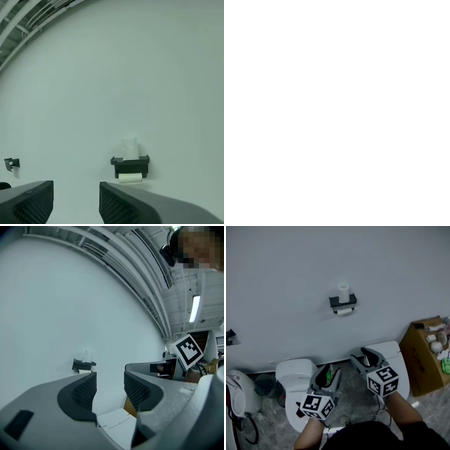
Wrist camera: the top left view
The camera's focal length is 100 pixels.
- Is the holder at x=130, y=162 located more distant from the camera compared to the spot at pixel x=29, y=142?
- No.
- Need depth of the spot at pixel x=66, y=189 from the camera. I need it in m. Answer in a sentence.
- Looking through the camera, the spot at pixel x=66, y=189 is about 0.561 m away.
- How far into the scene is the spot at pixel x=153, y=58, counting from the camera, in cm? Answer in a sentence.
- The range from the camera to the spot at pixel x=153, y=58 is 62.8 cm.
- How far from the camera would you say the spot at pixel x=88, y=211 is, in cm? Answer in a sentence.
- Seen from the camera, the spot at pixel x=88, y=211 lies at a depth of 49.9 cm.
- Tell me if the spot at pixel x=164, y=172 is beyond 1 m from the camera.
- No.
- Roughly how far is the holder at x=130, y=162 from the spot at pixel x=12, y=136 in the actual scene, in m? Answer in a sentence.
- The holder at x=130, y=162 and the spot at pixel x=12, y=136 sit about 1.263 m from each other.
